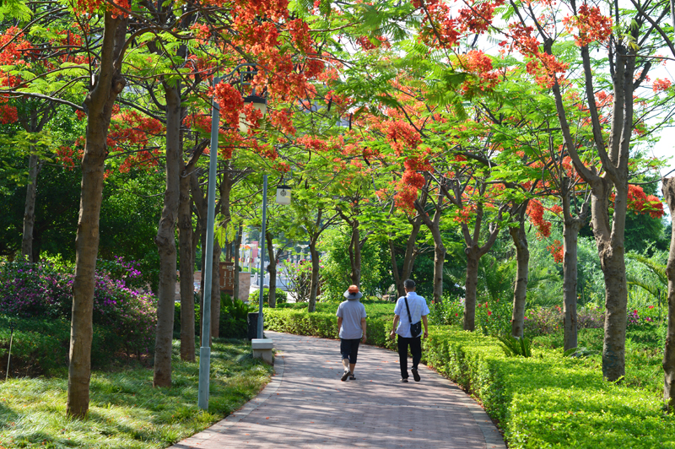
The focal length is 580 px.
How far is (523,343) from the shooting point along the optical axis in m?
9.50

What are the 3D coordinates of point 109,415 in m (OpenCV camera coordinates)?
(-2.64, 2.21, 6.71)

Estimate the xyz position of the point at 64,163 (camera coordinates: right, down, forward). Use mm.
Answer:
(-6713, -1505, 14266)

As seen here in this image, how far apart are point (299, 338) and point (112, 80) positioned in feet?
51.0

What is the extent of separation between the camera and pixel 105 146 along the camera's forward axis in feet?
21.7

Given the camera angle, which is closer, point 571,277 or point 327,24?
point 327,24

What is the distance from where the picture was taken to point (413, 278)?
107ft

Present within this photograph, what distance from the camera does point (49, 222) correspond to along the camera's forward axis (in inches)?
654

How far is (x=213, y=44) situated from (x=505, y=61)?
17.3 feet

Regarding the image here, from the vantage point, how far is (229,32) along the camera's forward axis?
27.9 feet

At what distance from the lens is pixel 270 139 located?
12.2 meters

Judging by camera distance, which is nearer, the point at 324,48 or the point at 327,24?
the point at 327,24

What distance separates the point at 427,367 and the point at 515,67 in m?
6.88

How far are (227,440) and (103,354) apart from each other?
501cm

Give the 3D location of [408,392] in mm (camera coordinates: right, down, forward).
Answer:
(1246, 2926, 10133)

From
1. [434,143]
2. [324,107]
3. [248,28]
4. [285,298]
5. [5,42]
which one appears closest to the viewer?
[248,28]

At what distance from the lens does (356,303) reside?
37.3ft

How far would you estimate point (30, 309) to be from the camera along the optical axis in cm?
1113

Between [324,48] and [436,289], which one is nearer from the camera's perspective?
[324,48]

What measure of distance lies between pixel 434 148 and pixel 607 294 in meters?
5.52

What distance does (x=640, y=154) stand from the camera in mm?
15188

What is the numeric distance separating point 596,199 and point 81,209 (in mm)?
6483

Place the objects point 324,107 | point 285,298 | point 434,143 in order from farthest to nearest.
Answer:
point 285,298 → point 324,107 → point 434,143
